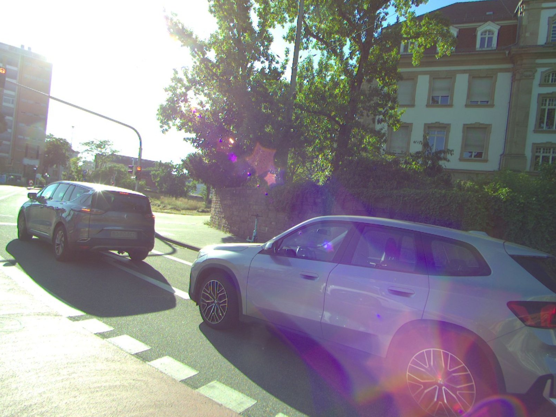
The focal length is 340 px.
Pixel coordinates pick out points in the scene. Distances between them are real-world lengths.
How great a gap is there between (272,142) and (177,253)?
6.59 metres

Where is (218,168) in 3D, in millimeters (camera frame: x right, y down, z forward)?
(-3614, -2309, 20795)

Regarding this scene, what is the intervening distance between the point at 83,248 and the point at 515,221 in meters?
9.77

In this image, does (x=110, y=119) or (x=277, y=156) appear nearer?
(x=277, y=156)

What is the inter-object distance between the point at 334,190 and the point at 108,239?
7.34m

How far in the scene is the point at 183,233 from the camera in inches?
630

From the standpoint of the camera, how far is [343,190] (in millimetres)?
11715

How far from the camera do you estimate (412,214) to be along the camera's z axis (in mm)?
9967

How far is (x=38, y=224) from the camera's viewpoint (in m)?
8.15

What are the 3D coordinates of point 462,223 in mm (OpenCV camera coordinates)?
(4916, 380, 9043)

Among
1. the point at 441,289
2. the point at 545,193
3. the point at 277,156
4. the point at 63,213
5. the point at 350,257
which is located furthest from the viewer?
the point at 277,156

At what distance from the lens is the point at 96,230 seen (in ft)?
22.7

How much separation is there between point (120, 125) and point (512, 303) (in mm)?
20479

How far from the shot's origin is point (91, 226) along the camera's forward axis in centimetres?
690

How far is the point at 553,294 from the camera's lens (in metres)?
2.53

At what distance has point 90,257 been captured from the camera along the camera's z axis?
8.17 metres

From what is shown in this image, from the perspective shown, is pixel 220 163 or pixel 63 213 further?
pixel 220 163

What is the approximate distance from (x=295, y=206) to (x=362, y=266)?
9999 millimetres

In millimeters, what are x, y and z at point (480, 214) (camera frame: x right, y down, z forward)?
(5205, 160, 8741)

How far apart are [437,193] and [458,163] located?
2176 centimetres

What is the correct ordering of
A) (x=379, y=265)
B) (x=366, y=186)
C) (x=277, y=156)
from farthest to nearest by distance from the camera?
(x=277, y=156), (x=366, y=186), (x=379, y=265)

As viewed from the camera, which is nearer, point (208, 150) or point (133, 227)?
point (133, 227)

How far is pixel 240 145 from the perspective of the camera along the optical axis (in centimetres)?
1725
